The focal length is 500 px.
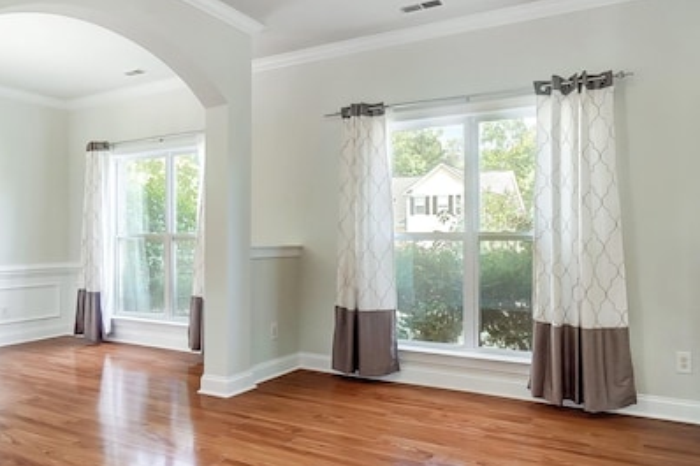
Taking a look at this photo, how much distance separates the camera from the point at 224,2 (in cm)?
351

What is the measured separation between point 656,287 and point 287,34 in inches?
123

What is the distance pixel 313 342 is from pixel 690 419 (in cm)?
272

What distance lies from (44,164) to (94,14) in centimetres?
363

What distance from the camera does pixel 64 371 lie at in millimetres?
4250

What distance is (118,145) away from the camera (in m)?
5.61

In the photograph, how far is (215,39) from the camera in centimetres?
353

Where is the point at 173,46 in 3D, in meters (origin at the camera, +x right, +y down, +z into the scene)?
(-1.04, -1.11, 3.28)

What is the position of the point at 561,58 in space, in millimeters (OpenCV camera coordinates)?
(1374, -1111, 3186)

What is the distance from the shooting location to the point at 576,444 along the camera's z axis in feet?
8.02

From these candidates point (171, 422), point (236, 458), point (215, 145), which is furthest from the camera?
point (215, 145)

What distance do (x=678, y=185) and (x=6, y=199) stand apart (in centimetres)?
610

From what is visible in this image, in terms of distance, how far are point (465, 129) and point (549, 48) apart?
74 cm

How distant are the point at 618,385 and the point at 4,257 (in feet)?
19.2

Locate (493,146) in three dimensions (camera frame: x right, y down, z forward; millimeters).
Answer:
(1022, -597, 3489)

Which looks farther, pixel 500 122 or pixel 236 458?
pixel 500 122

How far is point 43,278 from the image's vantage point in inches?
230

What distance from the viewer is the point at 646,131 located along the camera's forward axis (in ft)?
9.49

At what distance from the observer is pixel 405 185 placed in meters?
3.85

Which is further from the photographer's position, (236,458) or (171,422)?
(171,422)

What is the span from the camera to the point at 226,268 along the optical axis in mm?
3563

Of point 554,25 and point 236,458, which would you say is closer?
point 236,458

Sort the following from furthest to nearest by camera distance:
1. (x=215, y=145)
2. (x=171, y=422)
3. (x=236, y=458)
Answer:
(x=215, y=145) → (x=171, y=422) → (x=236, y=458)
